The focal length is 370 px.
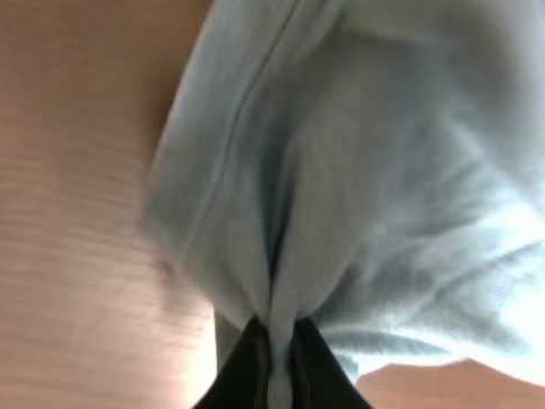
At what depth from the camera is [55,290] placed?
110mm

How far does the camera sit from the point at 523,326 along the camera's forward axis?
0.126m

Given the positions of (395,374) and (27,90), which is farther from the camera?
(395,374)

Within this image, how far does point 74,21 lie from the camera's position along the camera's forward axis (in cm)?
9.3

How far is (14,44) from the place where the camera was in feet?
0.309

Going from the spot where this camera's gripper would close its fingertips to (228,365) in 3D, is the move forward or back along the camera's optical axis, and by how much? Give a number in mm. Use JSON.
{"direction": "back", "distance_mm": 27}

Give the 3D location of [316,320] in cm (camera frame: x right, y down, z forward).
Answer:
(1.3, 3.5, 11.0)

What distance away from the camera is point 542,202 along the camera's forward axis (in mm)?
116

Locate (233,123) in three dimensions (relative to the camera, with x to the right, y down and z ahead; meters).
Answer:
(-0.010, -0.022, 0.098)

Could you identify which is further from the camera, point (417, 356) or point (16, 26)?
point (417, 356)

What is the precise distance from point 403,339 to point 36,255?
0.114 metres

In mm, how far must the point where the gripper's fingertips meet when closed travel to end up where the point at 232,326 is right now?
19

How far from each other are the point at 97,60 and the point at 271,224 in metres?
0.063

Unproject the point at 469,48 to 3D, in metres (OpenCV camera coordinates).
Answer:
(0.056, -0.045, 0.103)

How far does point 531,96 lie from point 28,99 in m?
0.142

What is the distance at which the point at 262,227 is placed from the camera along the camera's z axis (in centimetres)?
10.5

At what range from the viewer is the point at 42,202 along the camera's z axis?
104 millimetres

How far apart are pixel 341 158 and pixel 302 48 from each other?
31 mm

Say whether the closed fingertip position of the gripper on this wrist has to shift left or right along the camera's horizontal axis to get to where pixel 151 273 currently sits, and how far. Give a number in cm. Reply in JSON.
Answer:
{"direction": "left", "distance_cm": 3.7}

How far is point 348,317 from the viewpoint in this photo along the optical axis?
111 mm

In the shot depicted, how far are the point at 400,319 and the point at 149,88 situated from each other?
10.0 centimetres

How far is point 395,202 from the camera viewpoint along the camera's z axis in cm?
10.8

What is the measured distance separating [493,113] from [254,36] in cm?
7.3

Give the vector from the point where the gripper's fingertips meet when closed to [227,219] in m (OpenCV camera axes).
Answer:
(-0.014, -0.030, 0.008)
